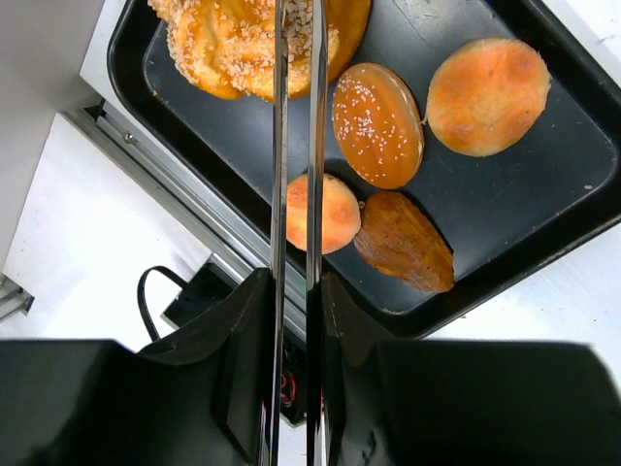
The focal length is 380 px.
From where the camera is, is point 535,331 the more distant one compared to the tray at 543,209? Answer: yes
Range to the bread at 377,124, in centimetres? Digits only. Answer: 23.1
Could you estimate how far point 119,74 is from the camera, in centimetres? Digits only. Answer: 30.0
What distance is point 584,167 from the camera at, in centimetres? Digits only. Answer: 24.7
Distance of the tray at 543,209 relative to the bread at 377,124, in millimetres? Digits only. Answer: 137
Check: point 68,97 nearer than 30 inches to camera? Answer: yes
